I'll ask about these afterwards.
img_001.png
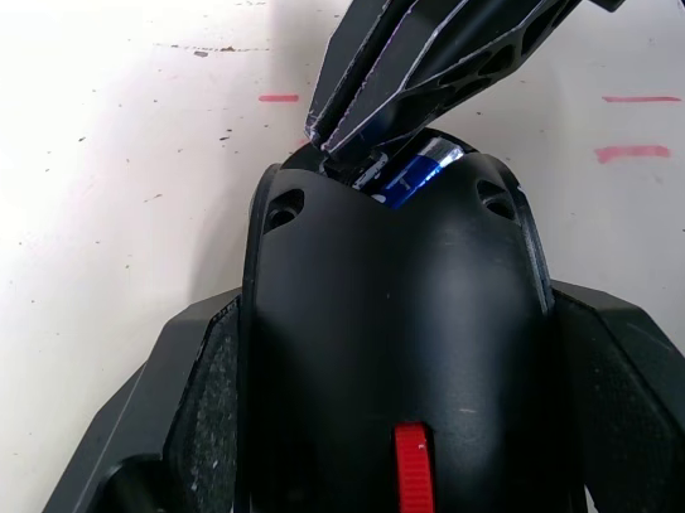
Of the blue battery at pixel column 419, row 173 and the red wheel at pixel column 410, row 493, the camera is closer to the red wheel.
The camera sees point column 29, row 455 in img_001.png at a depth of 9.9 centimetres.
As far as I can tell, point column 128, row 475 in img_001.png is 5.4 centimetres from the camera.
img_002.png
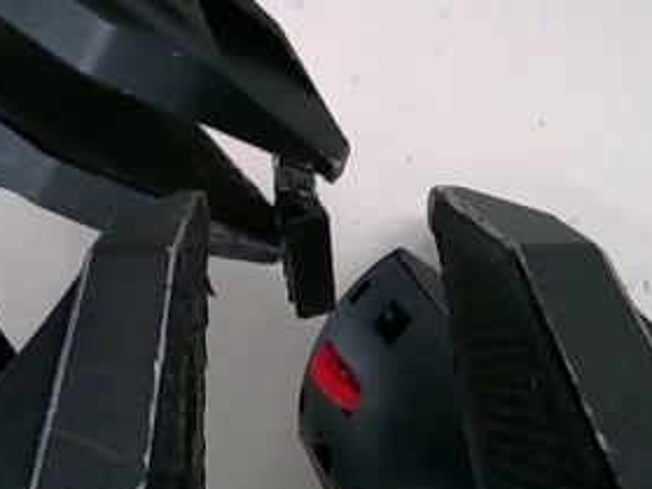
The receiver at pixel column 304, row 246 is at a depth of 10.4 centimetres.
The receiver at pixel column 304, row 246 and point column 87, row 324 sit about 3.9 centimetres from each other.
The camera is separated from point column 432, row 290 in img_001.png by 8.2 centimetres.
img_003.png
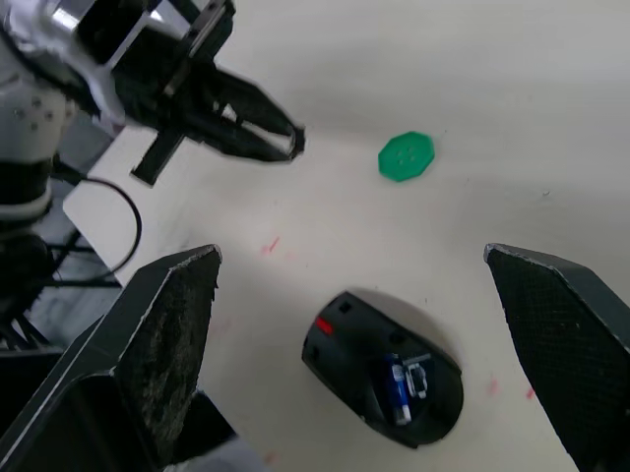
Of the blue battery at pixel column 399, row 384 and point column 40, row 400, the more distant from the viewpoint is the blue battery at pixel column 399, row 384.
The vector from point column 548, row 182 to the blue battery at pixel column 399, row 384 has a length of 15.4 centimetres.
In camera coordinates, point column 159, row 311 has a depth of 6.7 centimetres.
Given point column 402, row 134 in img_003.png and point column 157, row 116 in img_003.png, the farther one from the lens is point column 402, row 134 in img_003.png.
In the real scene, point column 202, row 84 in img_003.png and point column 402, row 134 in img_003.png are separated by 17.2 centimetres, point to point.
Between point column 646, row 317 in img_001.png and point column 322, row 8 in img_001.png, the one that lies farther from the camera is point column 322, row 8 in img_001.png.
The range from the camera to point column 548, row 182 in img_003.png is 23.6 centimetres.
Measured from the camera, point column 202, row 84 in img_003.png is 21.2 centimetres away.
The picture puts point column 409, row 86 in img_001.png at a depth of 8.6 centimetres.
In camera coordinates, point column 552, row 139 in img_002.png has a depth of 20.0 centimetres.
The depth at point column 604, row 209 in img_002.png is 19.2 centimetres.
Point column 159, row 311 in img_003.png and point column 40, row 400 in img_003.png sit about 2.0 centimetres from each other.
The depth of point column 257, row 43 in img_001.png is 15.7 centimetres.
